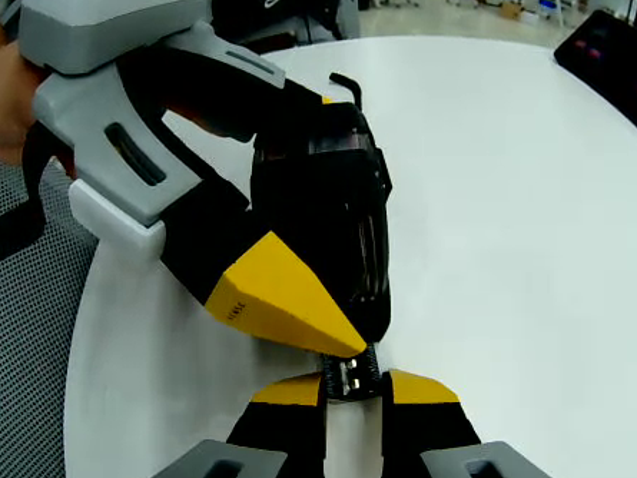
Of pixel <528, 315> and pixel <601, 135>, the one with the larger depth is pixel <601, 135>.
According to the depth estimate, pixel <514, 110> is 21.9 cm from the camera.
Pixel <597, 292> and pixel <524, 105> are 19.9 cm apart.
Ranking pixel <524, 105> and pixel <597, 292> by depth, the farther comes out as pixel <524, 105>.
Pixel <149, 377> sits 14.1 cm from the camera.
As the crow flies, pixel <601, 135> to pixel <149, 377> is 41.9 cm.
